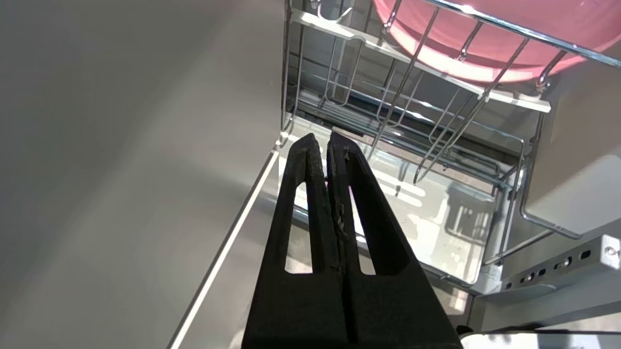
How far does the camera sit from the surface at (x=354, y=11), in centimeters?
39.0
Next, the distance between the surface at (x=497, y=71) and the surface at (x=354, y=11). Use centimeters.
13.8
what depth is the surface at (x=496, y=84) at
Use centimeters.
36.8
What's the depth to the surface at (x=380, y=11), in centimeters?
36.0
How far from the camera would you say the surface at (x=497, y=71) is, in centimeters?
36.5
